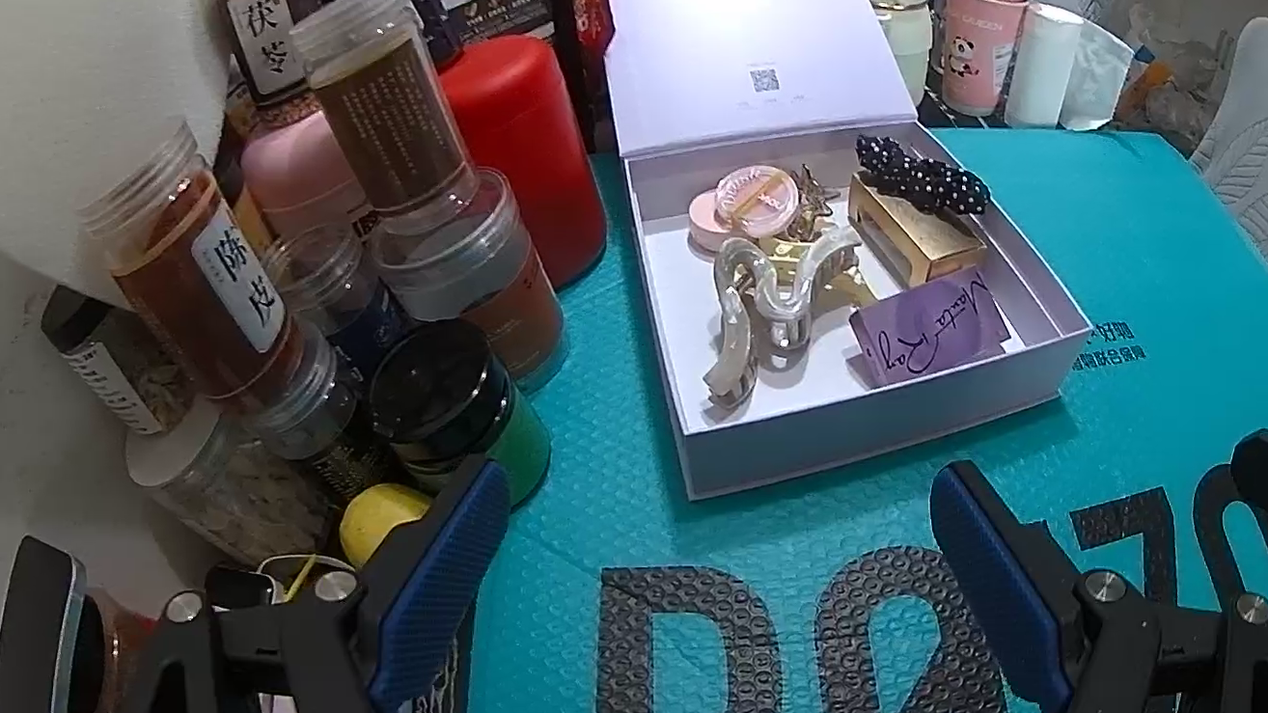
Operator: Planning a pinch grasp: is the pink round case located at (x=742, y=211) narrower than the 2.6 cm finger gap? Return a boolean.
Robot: false
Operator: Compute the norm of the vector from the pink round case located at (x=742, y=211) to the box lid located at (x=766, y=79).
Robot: 11.0 cm
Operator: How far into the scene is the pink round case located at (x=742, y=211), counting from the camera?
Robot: 37.6 cm
